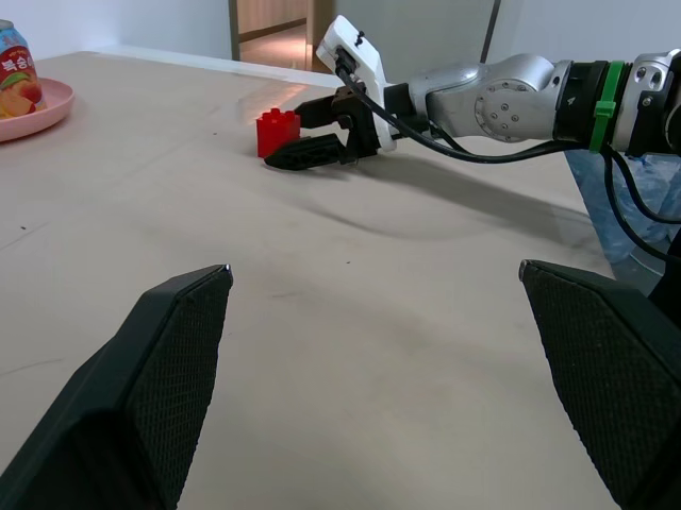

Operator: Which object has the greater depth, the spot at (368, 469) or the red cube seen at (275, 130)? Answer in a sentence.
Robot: Of the spot at (368, 469) and the red cube seen at (275, 130), the camera is farther from the red cube seen at (275, 130).
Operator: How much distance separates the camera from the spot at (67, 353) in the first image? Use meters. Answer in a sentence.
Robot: In camera coordinates, the spot at (67, 353) in the first image has a depth of 0.200 metres.
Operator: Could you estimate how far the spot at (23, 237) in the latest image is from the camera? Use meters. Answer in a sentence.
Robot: The image puts the spot at (23, 237) in the latest image at a depth of 0.273 metres.
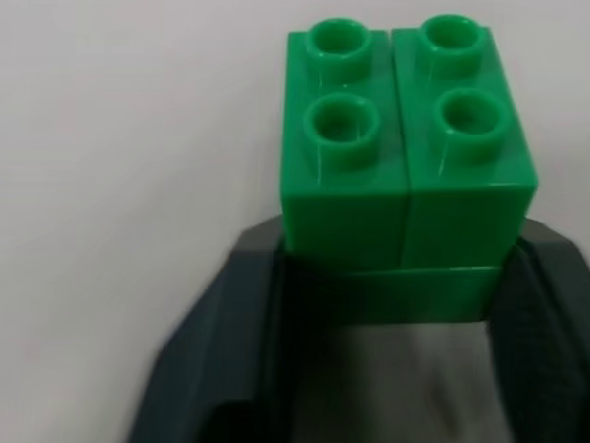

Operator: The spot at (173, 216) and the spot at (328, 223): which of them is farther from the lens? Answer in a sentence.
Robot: Of the spot at (173, 216) and the spot at (328, 223), the one sitting further away is the spot at (173, 216).
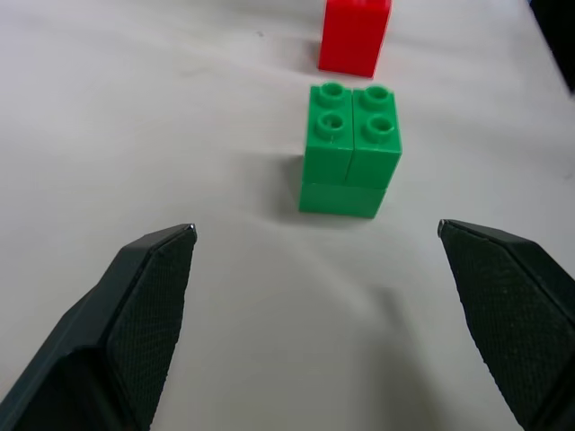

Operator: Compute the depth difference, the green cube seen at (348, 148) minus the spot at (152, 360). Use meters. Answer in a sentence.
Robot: From the viewpoint, the green cube seen at (348, 148) is farther than the spot at (152, 360) by approximately 0.046 metres.
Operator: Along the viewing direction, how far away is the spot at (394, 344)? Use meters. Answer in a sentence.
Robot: The depth at the spot at (394, 344) is 0.112 metres.
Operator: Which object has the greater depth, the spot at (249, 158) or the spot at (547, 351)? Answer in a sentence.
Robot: When the spot at (249, 158) and the spot at (547, 351) are compared by camera distance, the farther is the spot at (249, 158).
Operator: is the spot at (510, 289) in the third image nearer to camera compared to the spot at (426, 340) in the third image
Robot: yes
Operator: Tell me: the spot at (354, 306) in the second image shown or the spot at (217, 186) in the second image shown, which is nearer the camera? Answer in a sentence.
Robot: Comparing how far the spot at (354, 306) in the second image shown and the spot at (217, 186) in the second image shown are from the camera, the nearer is the spot at (354, 306) in the second image shown.
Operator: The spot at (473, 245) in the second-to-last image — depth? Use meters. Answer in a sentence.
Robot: The spot at (473, 245) in the second-to-last image sits 0.077 metres from the camera.
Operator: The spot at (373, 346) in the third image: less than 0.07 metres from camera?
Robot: no
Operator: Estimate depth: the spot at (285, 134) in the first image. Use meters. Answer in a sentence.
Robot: Judging by eye, the spot at (285, 134) in the first image is 0.381 metres from the camera.
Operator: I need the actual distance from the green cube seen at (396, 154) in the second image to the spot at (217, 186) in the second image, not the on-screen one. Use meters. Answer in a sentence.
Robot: The 3D distance between the green cube seen at (396, 154) in the second image and the spot at (217, 186) in the second image comes to 0.050 metres.
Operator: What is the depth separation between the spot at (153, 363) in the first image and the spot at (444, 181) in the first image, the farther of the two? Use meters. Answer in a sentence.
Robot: The depth gap between the spot at (153, 363) in the first image and the farther spot at (444, 181) in the first image is 0.325 metres.
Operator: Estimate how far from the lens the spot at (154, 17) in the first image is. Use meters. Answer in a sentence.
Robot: The spot at (154, 17) in the first image is at a depth of 0.854 metres.
